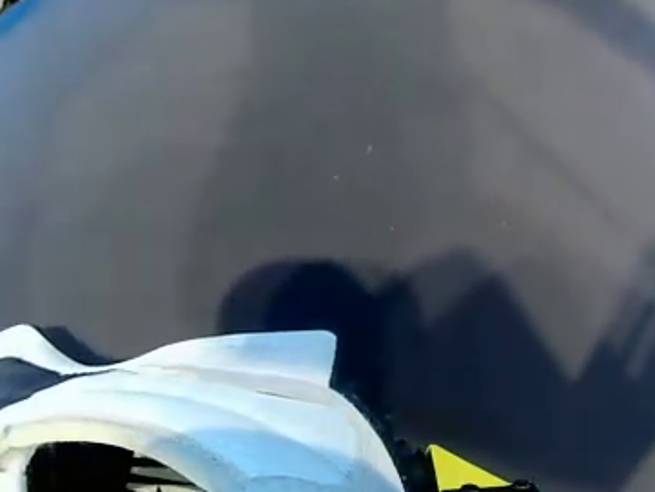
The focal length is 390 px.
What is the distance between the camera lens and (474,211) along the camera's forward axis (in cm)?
18.1

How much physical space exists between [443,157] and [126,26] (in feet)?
0.825

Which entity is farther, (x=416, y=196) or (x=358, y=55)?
(x=358, y=55)

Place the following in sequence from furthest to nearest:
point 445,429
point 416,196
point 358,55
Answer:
1. point 358,55
2. point 416,196
3. point 445,429

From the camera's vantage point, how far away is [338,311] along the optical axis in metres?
0.172

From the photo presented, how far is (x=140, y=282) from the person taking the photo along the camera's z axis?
179mm

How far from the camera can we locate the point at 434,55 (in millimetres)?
206

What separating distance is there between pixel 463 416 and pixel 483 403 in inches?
0.46

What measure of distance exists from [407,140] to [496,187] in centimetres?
5.2

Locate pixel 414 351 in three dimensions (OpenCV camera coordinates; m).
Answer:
(0.039, 0.048, 0.166)

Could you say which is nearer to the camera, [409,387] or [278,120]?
[409,387]

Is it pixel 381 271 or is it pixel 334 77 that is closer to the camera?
pixel 381 271

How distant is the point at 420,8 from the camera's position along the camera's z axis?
0.713 feet

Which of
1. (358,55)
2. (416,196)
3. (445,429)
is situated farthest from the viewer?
(358,55)

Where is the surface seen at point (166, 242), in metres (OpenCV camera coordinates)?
(-0.082, -0.004, 0.184)

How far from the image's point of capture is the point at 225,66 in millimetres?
209

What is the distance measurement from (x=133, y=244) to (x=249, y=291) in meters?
0.071

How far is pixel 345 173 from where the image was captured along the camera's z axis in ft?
0.617

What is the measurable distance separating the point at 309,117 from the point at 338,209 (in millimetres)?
55

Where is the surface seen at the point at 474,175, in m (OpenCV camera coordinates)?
(0.074, -0.038, 0.186)

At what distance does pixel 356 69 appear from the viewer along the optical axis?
204 mm

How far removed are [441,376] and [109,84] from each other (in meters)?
0.269

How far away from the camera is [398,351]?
166mm
